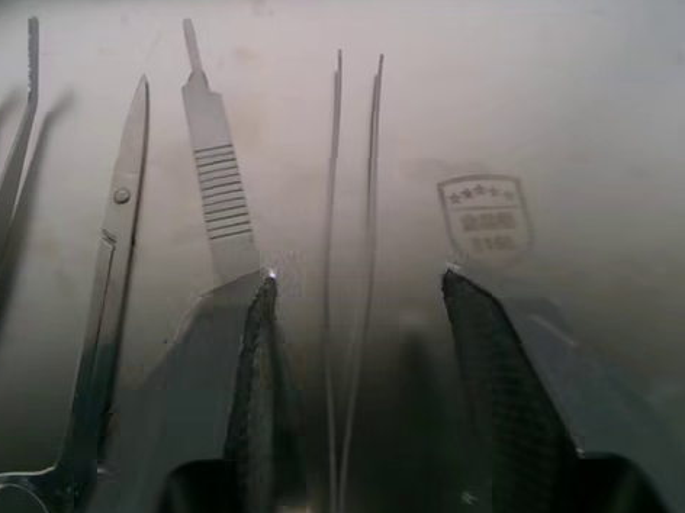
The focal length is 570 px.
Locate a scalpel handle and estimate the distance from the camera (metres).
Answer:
(211, 163), 0.121 metres

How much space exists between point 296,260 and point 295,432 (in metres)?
0.033

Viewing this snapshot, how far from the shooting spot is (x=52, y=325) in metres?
0.104

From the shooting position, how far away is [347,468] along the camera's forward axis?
0.326ft

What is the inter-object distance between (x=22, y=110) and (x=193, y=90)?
38 millimetres

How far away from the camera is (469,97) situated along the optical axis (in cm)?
13.7

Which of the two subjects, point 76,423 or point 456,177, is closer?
point 76,423

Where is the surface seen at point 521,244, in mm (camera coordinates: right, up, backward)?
(37, 3, -122)

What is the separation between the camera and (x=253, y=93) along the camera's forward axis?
0.130 meters

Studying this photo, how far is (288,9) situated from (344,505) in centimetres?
11.5

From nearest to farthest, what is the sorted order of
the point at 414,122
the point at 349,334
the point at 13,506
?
1. the point at 13,506
2. the point at 349,334
3. the point at 414,122

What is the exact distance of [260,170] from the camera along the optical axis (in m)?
0.122

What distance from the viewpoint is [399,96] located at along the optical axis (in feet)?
0.443

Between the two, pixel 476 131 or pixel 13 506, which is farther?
pixel 476 131

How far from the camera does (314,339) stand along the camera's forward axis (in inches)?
4.23

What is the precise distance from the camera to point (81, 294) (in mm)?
107

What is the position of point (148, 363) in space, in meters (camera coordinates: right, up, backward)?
(-0.034, -0.019, -0.099)

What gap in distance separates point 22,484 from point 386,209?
8.3cm
